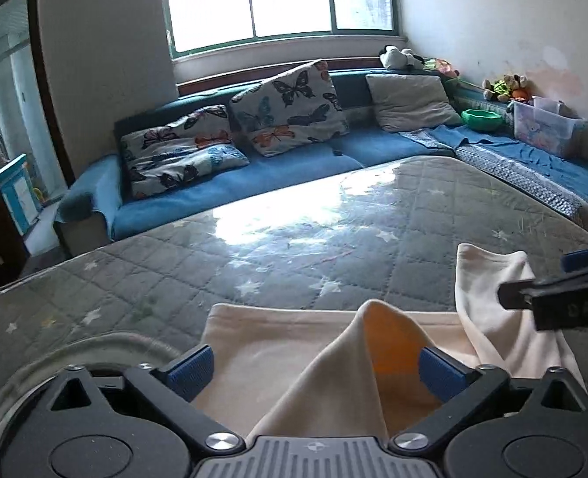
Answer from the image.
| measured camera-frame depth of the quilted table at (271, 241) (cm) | 36.6 |
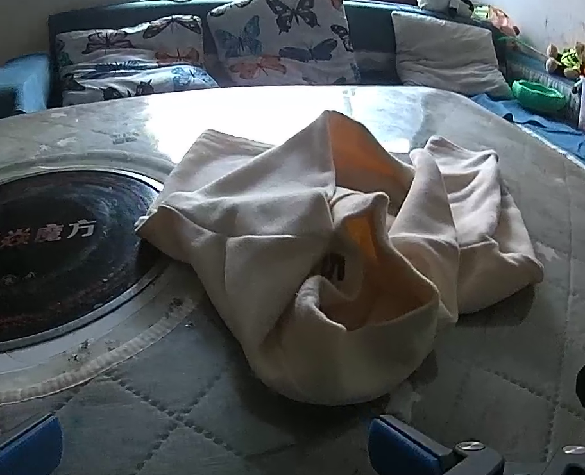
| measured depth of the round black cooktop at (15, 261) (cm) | 29.2 |
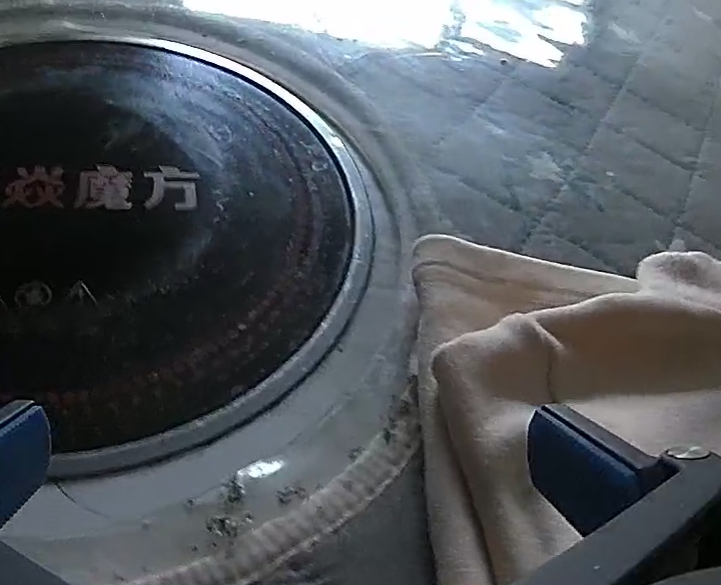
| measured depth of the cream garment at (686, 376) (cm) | 22.8 |
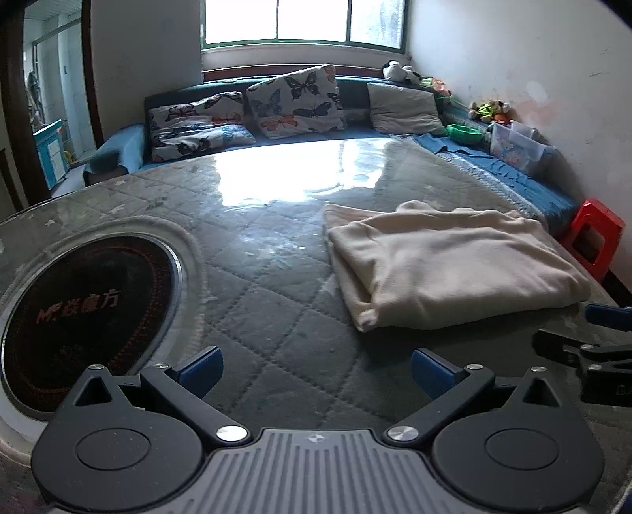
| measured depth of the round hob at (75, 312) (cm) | 21.4 |
